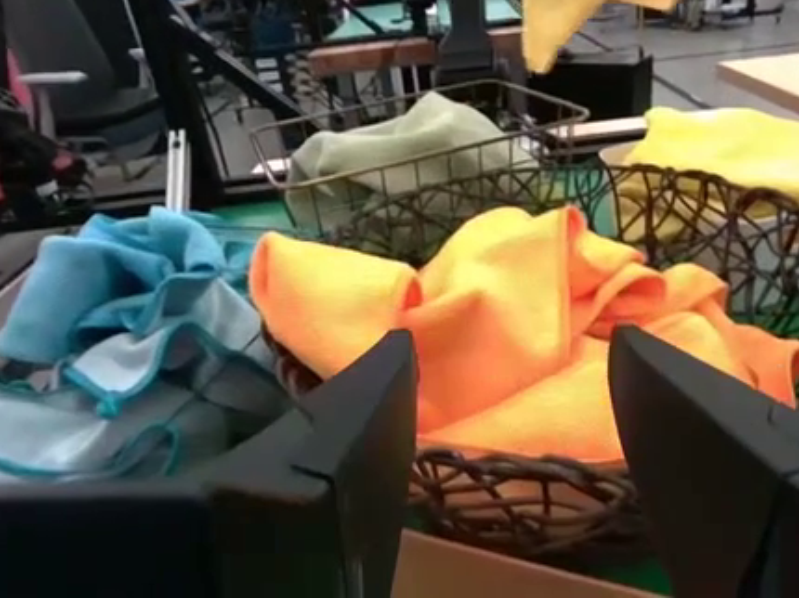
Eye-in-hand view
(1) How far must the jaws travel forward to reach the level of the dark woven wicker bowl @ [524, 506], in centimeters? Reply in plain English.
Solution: Along where the gripper points, the separation between its tips and the dark woven wicker bowl @ [524, 506] is 8 cm.
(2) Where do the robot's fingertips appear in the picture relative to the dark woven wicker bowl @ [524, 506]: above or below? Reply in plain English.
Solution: The robot's fingertips appear above the dark woven wicker bowl @ [524, 506] in the picture.
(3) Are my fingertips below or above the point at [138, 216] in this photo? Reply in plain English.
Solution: The fingertips appear below the point at [138, 216] in the photo.
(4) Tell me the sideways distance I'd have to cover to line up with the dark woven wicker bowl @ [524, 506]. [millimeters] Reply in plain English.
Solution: The lateral move that lines the hand up with the dark woven wicker bowl @ [524, 506] is 17 mm right.
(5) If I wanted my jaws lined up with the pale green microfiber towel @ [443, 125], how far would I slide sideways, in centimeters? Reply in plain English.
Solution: Seen from the wrist camera, the pale green microfiber towel @ [443, 125] is offset from the fingertips by 2 cm left.
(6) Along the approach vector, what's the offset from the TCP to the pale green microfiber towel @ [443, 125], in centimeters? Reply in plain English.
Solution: Counting only the direction the gripper points, the pale green microfiber towel @ [443, 125] is ahead of the jaw tips by 43 cm.
